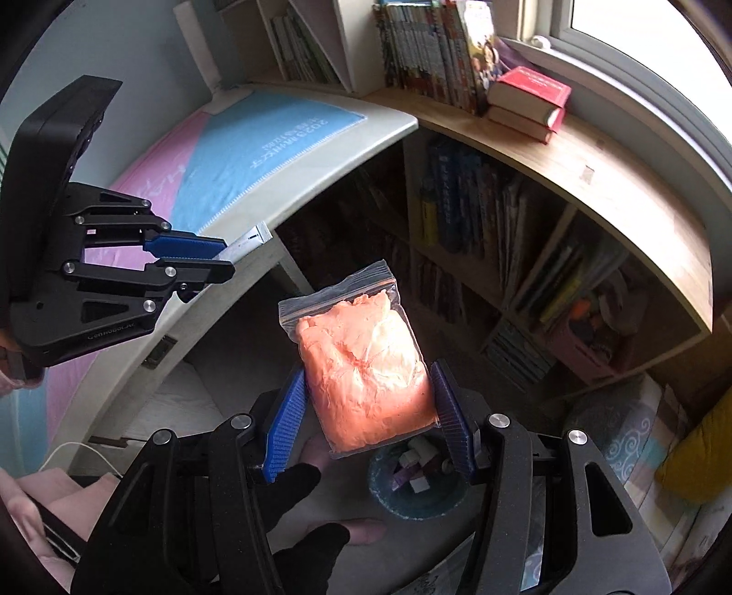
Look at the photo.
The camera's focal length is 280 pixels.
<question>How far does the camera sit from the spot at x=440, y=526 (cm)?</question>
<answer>67.5cm.</answer>
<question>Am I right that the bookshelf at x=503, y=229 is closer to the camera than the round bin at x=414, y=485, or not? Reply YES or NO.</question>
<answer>YES.</answer>
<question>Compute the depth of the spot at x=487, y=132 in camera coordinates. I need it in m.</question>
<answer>0.332m.</answer>
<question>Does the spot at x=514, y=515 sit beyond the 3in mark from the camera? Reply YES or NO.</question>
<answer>NO.</answer>
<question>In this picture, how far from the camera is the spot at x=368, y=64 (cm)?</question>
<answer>37.1cm.</answer>
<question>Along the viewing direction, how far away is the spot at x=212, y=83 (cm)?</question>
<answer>48.2cm.</answer>
